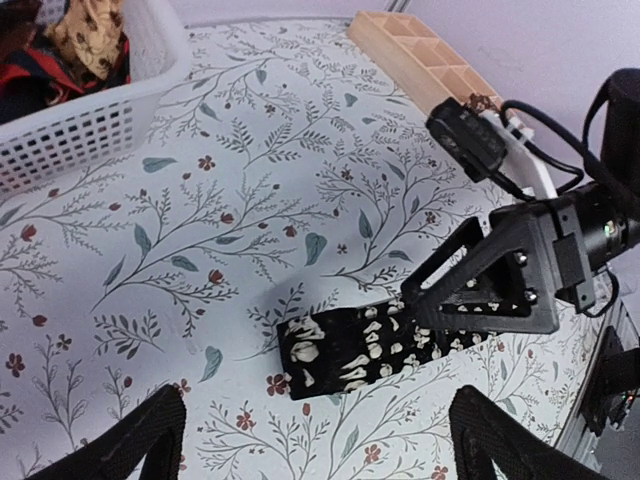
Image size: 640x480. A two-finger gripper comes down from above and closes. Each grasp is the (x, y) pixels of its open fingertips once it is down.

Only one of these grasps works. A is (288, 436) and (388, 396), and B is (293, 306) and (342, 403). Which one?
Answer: B

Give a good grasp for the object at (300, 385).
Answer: [[256, 350], [375, 356]]

